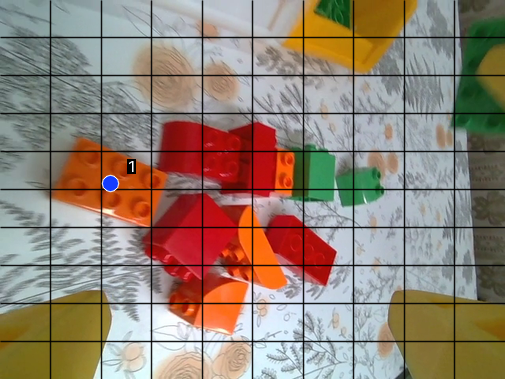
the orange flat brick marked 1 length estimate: 5 cm.
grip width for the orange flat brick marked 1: 3 cm.
